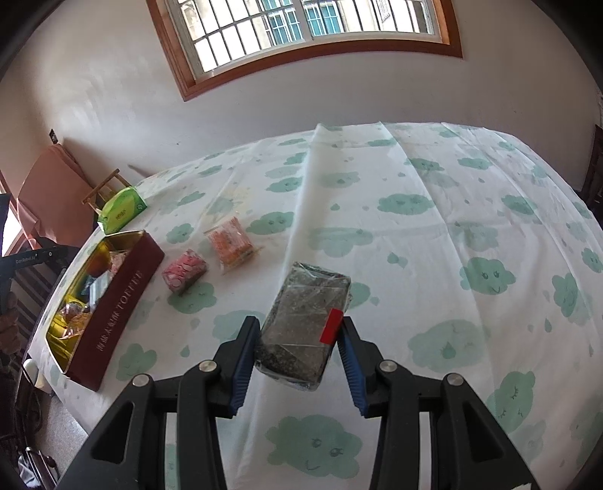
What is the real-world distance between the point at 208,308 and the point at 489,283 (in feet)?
0.90

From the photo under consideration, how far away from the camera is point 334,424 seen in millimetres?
126

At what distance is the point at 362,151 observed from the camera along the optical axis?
14.70 inches

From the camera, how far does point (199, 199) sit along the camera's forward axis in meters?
0.40

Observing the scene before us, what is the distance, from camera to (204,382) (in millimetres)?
67

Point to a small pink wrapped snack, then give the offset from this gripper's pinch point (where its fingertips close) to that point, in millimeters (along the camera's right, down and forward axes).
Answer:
(184, 271), offset (-124, -24, 105)

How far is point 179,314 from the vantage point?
0.739 ft

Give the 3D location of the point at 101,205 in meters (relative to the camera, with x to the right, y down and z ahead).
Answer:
(-1.508, -0.431, 1.279)

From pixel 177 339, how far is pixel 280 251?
145 mm

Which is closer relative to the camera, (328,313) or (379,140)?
(328,313)

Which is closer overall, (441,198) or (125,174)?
(441,198)

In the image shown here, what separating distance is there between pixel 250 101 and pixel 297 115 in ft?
0.88

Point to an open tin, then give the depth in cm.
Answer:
(124, 297), 23.5 cm

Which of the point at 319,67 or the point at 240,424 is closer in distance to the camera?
the point at 240,424

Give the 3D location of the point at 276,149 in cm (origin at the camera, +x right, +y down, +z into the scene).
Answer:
(-4.4, -24.9, 47.3)

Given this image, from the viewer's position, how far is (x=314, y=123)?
1.06 meters

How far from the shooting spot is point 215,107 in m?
1.05

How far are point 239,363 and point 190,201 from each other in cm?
41.3

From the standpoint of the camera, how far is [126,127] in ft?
3.72
